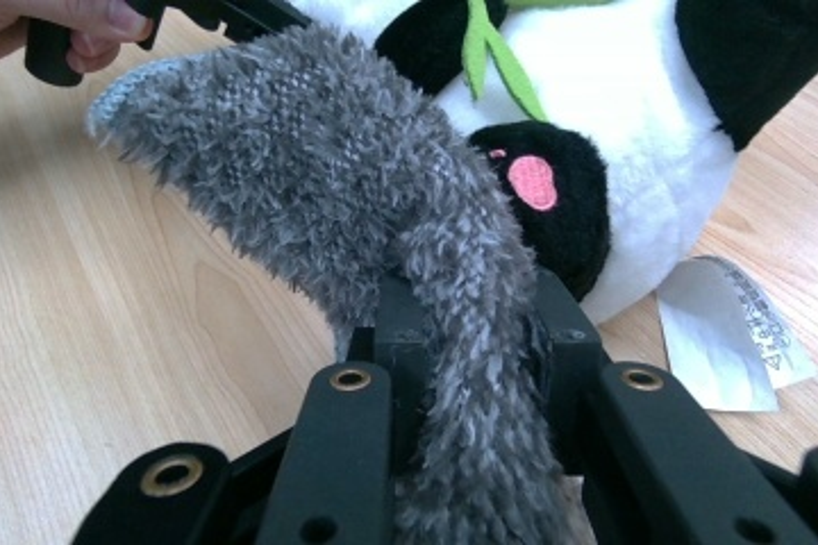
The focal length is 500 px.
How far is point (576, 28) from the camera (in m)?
0.15
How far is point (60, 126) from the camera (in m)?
0.29
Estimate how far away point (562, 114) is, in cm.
14.5
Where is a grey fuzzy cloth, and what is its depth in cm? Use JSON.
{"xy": [312, 153], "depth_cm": 9.8}
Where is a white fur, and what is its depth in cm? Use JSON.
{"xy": [598, 53], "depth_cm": 14.7}
